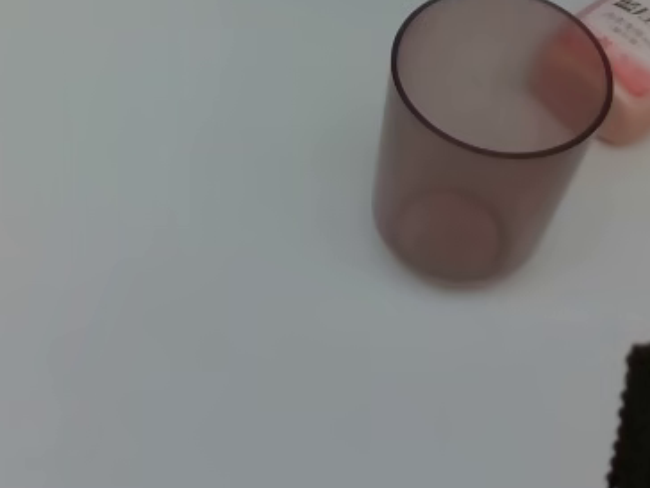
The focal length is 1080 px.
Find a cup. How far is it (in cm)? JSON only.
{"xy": [490, 133], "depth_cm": 38.4}
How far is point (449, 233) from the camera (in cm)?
35.7
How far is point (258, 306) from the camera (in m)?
0.387
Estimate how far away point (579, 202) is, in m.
0.416
